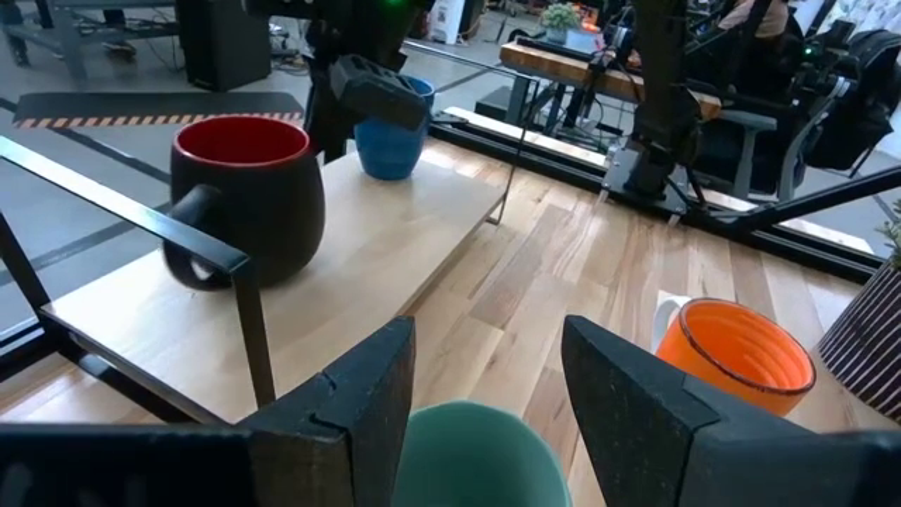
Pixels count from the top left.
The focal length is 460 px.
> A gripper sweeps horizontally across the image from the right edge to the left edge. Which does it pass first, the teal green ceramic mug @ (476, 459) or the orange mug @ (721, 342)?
the orange mug
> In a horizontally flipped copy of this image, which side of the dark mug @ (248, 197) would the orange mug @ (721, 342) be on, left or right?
left
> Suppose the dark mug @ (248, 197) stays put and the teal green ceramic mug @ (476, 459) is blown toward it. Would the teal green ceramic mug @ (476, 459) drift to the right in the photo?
no
